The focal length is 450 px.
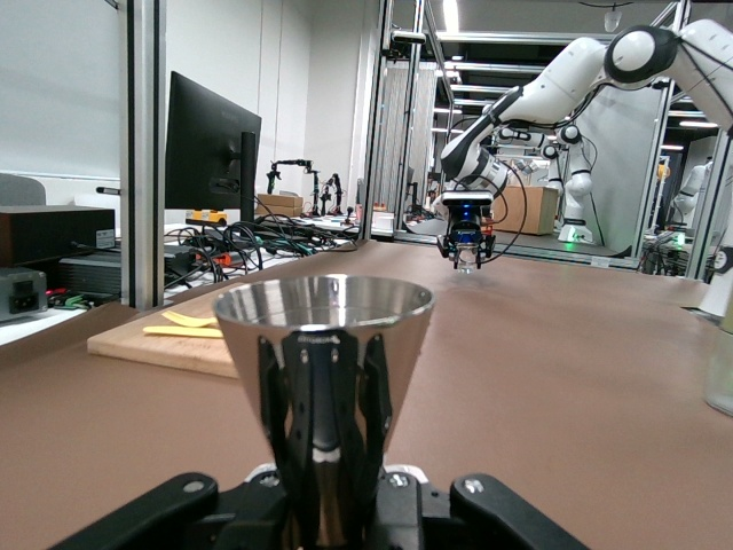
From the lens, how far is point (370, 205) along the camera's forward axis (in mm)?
1734

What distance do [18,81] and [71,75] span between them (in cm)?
32.8

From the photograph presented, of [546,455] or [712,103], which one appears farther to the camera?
[712,103]

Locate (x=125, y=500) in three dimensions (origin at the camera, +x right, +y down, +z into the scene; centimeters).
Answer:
(-14.5, 13.0, 25.9)

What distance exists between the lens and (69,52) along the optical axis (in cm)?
249.7

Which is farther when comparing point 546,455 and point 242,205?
point 242,205

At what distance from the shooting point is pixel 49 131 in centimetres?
240.8

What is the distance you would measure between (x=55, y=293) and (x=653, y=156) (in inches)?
94.37

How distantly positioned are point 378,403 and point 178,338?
0.450m

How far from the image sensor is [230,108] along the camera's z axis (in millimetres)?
1288

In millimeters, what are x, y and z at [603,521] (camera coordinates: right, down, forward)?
(147, 153, 278)

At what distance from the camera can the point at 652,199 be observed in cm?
210.6

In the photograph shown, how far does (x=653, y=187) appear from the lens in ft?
6.931

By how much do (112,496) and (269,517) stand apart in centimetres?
22.2

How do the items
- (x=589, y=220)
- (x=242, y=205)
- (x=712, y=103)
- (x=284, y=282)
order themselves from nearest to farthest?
(x=284, y=282) < (x=712, y=103) < (x=242, y=205) < (x=589, y=220)

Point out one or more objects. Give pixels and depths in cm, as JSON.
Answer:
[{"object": "shiny conical steel cup", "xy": [325, 378], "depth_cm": 7.5}]

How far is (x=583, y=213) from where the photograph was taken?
2777 mm

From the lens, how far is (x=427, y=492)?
0.395 ft
